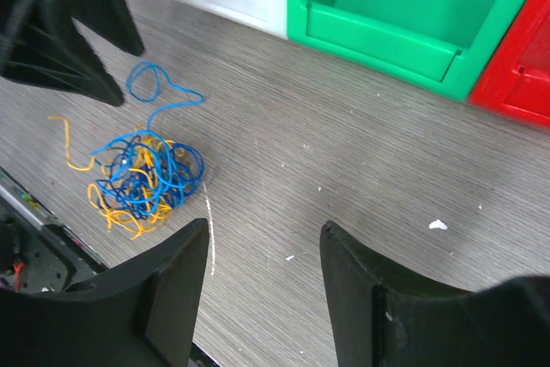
(1) Which half of a non-mirrored copy of this photo contains the part of the red bin at x=536, y=84, right or left?
Solution: Right
(2) In an unaltered print of this photo, which half, left or right, should you tell a friend to check for the part of the red bin at x=536, y=84?
Solution: Right
